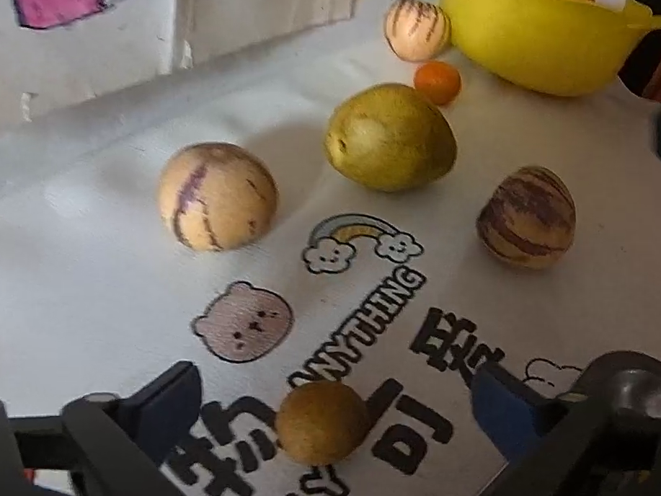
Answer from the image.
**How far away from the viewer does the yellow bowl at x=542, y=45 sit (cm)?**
36.1 cm

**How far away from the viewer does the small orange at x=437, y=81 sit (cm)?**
35.7 cm

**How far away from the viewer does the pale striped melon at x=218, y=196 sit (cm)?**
20.5 cm

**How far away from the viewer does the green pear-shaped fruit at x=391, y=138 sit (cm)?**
24.5 cm

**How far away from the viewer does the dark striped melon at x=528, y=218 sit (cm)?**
22.7 cm

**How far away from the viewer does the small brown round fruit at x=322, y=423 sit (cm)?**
15.4 cm

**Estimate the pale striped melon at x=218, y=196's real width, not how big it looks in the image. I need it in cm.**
5.1 cm

